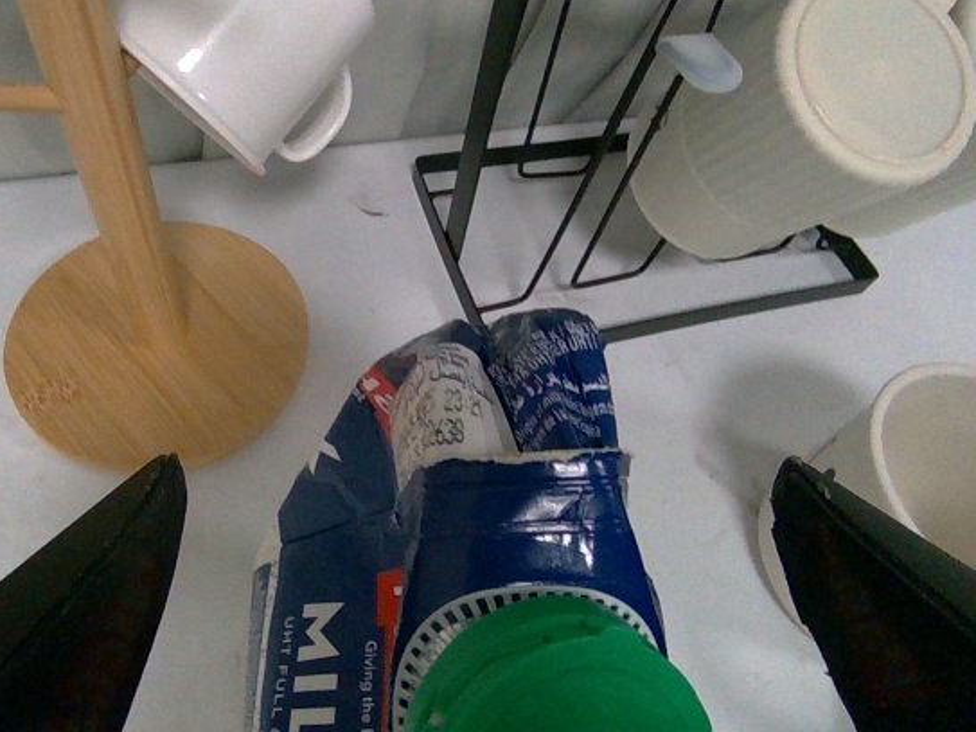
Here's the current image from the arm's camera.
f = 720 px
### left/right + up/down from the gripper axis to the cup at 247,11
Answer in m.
Left 0.053 m, up 0.041 m

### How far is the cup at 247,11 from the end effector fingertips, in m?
Around 0.161 m

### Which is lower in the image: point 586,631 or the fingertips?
Point 586,631

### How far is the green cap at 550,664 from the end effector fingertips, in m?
Around 0.040 m

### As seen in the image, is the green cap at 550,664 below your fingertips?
Yes

